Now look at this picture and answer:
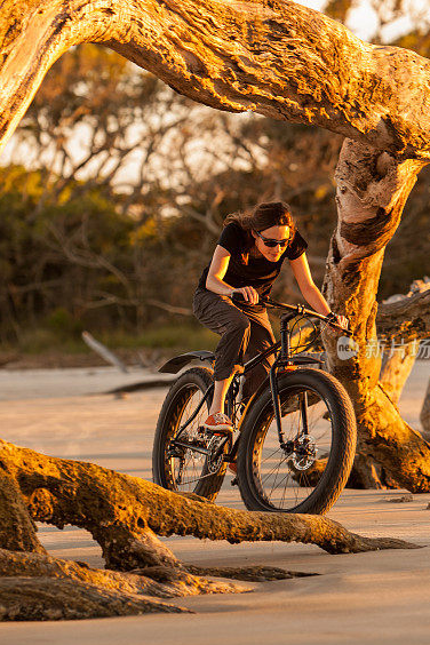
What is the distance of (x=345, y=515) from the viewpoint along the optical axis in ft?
43.6

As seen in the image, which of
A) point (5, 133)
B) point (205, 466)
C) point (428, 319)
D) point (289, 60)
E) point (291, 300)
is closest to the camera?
point (5, 133)

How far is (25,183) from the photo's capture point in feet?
220

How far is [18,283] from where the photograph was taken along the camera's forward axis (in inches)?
2456

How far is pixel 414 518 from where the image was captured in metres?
12.7

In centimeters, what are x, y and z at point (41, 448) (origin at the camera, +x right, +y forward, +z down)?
(-151, 2110, 110)

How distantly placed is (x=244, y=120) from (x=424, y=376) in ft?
73.9

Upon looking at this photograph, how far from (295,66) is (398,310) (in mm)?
5279

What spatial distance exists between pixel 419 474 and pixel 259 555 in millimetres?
4486

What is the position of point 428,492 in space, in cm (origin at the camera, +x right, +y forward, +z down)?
(134, 1514, 106)

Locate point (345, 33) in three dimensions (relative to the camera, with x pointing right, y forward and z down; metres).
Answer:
(0.65, 11.96, -1.43)

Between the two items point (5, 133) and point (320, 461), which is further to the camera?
point (320, 461)

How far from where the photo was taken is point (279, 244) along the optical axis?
1252 centimetres

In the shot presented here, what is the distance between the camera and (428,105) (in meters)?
12.8

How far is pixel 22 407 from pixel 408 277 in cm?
3685

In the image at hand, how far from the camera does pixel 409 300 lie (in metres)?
16.6

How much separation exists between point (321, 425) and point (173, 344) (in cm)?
4032

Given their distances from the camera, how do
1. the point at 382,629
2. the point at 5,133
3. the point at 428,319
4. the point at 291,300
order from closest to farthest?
1. the point at 382,629
2. the point at 5,133
3. the point at 428,319
4. the point at 291,300

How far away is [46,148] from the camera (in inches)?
2758

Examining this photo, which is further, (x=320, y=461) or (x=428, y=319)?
(x=428, y=319)

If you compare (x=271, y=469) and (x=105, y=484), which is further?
(x=271, y=469)

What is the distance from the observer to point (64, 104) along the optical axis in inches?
2680

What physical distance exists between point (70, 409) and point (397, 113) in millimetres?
18096
